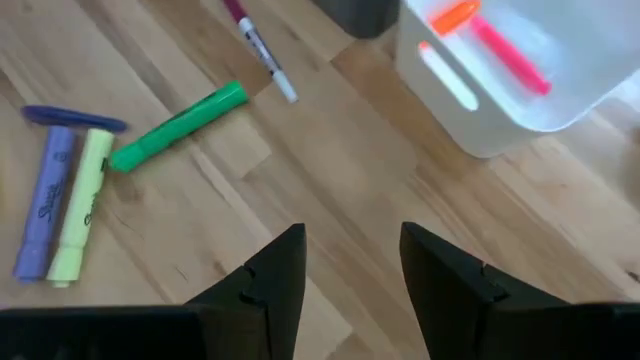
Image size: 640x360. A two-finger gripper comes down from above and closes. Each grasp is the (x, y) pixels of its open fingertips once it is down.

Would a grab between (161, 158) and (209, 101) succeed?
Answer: No

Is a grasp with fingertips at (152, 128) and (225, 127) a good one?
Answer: No

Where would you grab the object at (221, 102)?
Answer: [[174, 112], [195, 147]]

